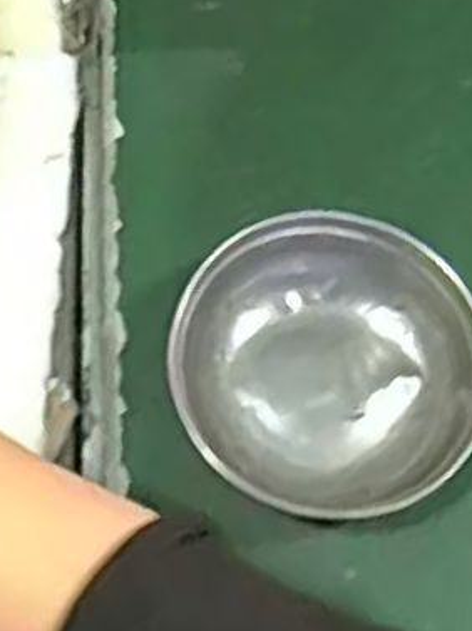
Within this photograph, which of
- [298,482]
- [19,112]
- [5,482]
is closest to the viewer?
[5,482]

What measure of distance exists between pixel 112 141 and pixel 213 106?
0.063m

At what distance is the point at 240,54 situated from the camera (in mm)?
667

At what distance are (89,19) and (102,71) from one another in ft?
0.112

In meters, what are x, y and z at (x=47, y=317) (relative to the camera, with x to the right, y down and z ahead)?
(-0.094, 0.001, 0.569)

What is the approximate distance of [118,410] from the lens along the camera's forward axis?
56.7cm

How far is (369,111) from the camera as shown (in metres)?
0.641

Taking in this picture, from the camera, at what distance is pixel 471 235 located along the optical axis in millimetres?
620

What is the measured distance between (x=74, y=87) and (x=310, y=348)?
19.7 centimetres

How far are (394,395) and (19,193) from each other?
0.220 metres

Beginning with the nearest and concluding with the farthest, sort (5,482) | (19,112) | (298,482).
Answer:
(5,482) → (298,482) → (19,112)

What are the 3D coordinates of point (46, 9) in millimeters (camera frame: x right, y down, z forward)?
(-109, -176, 641)

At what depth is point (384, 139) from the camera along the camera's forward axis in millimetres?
634

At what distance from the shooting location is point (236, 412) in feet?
1.834

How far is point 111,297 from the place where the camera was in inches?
23.28

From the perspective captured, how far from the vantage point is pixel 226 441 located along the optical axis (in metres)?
0.554

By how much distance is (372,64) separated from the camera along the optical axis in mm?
657

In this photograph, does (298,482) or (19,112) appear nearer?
(298,482)

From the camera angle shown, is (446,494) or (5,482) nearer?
(5,482)

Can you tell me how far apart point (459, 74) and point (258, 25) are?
0.403 ft

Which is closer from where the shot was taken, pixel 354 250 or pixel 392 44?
pixel 354 250

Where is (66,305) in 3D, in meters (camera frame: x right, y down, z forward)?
(-0.087, -0.005, 0.581)

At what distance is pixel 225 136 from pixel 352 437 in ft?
0.622
